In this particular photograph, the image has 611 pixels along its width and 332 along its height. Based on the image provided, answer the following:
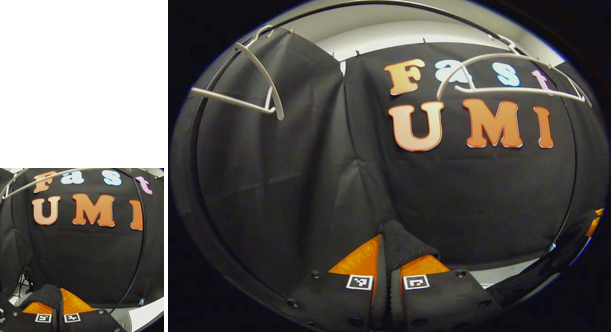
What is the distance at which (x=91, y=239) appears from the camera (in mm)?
804

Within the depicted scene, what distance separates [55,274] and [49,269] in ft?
0.28

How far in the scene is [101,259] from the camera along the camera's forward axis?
830 millimetres

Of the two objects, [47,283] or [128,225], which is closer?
[128,225]

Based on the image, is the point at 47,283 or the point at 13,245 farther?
the point at 47,283

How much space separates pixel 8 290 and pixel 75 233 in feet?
3.72

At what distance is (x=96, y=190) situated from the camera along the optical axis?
71.1 cm

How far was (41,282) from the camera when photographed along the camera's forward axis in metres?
1.00

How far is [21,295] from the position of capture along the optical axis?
96.0 centimetres

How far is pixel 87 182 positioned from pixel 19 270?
1373 mm

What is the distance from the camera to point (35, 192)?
0.77 metres

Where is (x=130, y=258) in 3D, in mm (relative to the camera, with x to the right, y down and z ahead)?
(462, 91, 796)

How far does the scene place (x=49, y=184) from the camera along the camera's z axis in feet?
2.43

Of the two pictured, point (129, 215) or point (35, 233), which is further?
point (35, 233)

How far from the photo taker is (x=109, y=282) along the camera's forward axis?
2.882ft

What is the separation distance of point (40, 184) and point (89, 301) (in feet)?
5.52

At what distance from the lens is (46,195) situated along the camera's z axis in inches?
30.30

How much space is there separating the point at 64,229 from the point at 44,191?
54.2 cm

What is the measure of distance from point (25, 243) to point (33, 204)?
1.713 ft

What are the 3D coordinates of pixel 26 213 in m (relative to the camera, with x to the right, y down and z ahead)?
(-0.594, -0.466, 0.838)

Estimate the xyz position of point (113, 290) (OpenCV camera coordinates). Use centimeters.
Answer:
(37.8, 49.4, 90.6)
